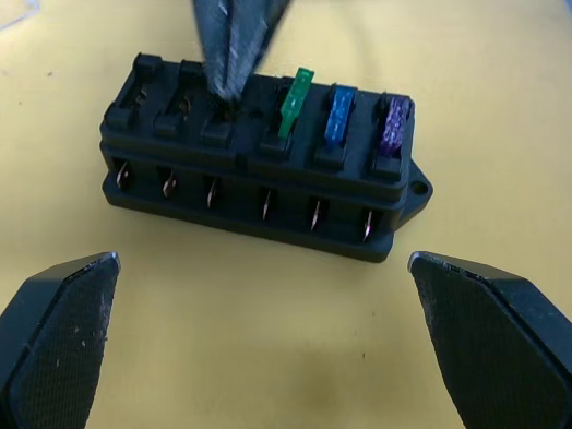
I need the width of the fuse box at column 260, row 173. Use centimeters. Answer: 5.3 cm
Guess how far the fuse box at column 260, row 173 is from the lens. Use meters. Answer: 0.129 m
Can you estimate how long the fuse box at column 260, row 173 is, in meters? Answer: 0.111 m
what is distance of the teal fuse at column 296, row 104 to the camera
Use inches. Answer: 5.0 in
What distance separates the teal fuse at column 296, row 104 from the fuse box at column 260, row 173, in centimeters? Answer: 2.3 cm
